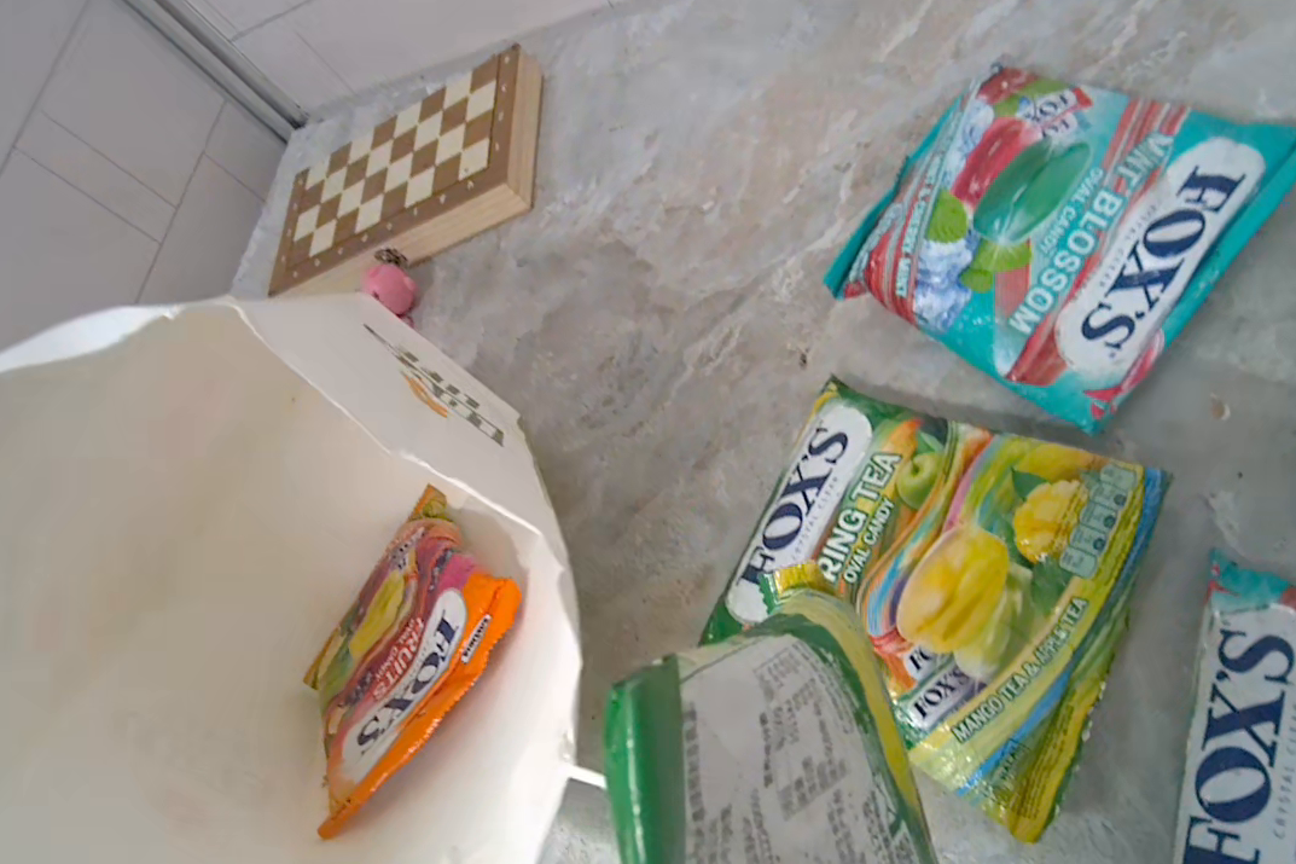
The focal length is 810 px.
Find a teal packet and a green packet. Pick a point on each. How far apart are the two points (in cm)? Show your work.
Teal packet: at (1074, 207), depth ≈ 33.0 cm
Green packet: at (977, 534), depth ≈ 31.6 cm
Difference in the image plane ≈ 13.3 cm
Depth difference = 33.0 - 31.6 = 1.4 cm
Straight-line distance = √(difference in the image plane² + depth difference²) = √(13.3² + 1.4²) = 13.4 cm
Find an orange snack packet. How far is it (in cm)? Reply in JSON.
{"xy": [397, 665], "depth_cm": 38.6}
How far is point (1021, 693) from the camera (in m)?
0.292
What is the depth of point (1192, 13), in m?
0.365
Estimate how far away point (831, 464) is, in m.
0.346
